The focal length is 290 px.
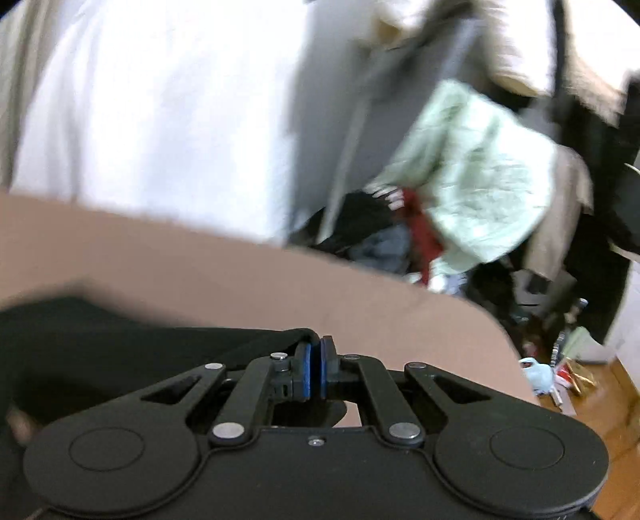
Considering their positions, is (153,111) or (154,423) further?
(153,111)

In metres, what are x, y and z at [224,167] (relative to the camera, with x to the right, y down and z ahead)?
(-0.183, -0.182, 0.541)

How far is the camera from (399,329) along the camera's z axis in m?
0.382

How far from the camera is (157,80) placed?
1.472ft

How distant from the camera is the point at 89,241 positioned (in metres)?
0.322

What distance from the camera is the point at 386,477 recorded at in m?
0.042

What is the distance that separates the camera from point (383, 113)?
1.862 ft

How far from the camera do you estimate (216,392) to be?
0.253 feet

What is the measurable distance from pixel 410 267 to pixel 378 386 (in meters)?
0.682

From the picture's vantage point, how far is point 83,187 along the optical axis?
1.516ft

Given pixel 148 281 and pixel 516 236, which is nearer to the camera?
pixel 148 281

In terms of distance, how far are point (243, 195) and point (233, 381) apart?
527mm

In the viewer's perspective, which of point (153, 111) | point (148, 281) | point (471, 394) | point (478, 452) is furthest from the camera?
point (153, 111)

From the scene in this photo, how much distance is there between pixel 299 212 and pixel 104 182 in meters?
0.502

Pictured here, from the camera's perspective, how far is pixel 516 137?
0.554 m

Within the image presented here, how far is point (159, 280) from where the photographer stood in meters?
0.316

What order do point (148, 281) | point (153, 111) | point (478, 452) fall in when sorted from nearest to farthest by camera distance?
point (478, 452) < point (148, 281) < point (153, 111)

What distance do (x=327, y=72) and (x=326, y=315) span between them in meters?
0.578

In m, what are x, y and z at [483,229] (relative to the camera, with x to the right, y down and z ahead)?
(0.397, -0.079, 0.649)

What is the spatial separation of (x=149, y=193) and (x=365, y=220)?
49.5 cm

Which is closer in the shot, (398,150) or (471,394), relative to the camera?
(471,394)

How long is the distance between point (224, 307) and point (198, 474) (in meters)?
0.291

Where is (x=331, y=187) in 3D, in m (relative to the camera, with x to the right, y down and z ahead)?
(0.029, -0.189, 0.764)
